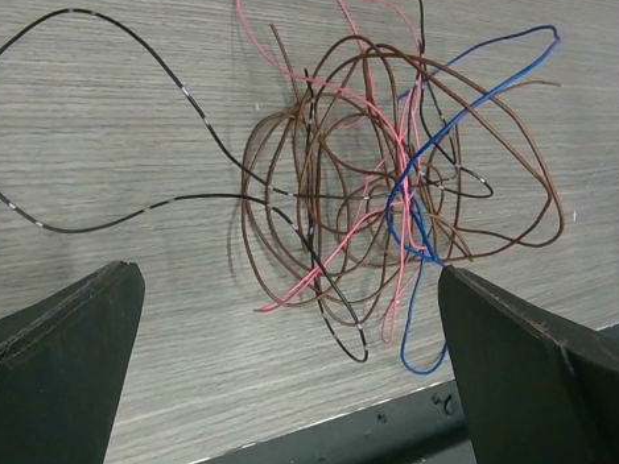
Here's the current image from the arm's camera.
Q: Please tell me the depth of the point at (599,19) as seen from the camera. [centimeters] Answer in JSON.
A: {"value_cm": 44.0}
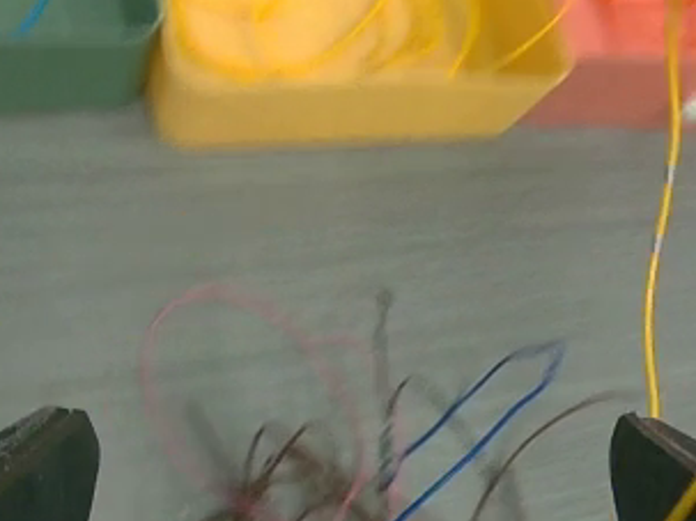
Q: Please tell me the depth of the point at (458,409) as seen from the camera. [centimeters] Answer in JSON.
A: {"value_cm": 40.1}
